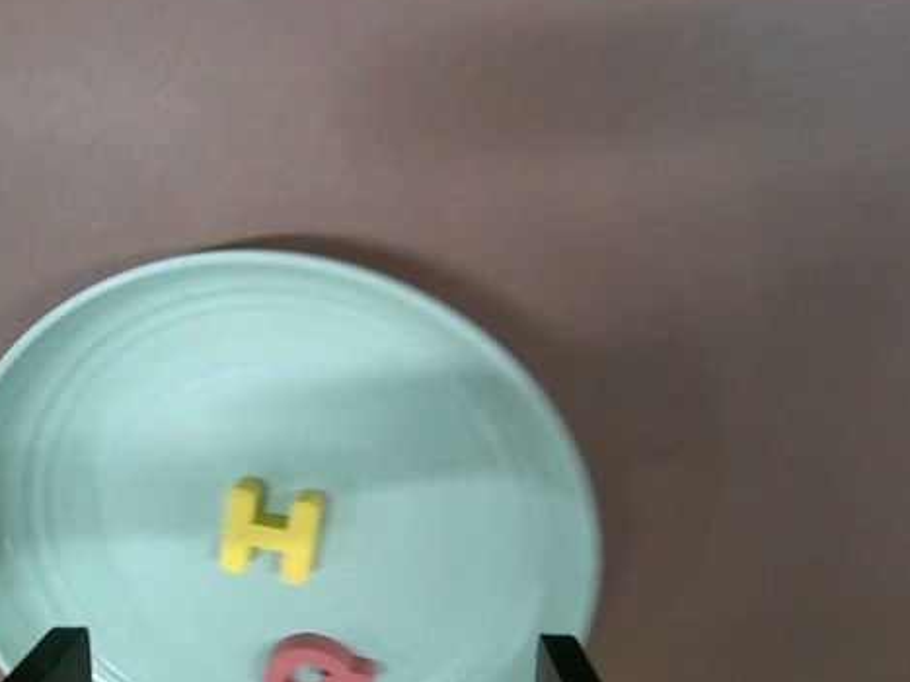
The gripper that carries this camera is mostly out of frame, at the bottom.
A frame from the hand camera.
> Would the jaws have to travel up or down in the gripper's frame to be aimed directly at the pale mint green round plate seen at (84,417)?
For pointing at the pale mint green round plate seen at (84,417), the required vertical shift in the tool frame is up.
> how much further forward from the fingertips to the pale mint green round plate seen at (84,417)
Approximately 7.9 cm.
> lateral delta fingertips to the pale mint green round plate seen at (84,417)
7.8 cm left to line up with the pale mint green round plate seen at (84,417).
